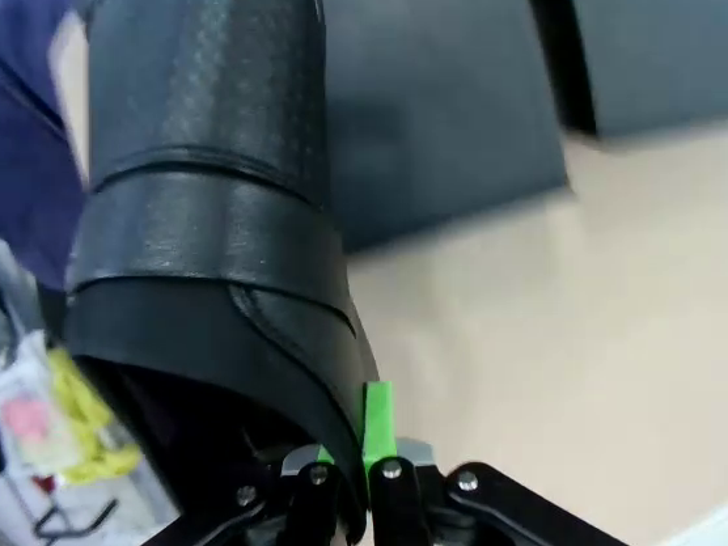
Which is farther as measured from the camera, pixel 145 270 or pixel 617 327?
pixel 617 327

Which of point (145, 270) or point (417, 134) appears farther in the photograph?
point (417, 134)

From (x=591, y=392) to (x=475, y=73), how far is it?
0.246 metres

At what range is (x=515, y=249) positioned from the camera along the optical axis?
1.014ft

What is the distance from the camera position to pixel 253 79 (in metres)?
0.112

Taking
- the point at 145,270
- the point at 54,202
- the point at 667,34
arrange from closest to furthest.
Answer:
1. the point at 145,270
2. the point at 667,34
3. the point at 54,202

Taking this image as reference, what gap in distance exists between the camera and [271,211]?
0.343ft

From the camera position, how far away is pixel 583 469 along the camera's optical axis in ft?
1.103

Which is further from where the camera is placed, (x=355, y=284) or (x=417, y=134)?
(x=355, y=284)

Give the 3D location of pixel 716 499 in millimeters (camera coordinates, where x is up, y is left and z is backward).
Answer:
(-223, -354, -341)

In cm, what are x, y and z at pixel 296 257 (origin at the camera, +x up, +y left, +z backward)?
(0.4, 1.5, -10.6)

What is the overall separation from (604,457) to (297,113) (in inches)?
14.11

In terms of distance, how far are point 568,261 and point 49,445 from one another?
1.532 meters

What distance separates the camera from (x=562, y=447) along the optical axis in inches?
13.12

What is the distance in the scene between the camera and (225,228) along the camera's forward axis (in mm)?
97

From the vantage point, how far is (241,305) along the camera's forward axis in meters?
0.094

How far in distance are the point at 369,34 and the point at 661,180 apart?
237 mm

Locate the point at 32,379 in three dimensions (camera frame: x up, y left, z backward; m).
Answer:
(-0.317, 1.007, -1.174)

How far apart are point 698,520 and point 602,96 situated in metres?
0.417

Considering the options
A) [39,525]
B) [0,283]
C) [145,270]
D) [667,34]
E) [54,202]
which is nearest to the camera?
[145,270]

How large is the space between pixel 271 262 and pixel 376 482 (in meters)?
0.055

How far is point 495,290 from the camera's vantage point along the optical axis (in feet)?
1.030

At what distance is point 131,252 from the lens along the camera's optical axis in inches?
3.57
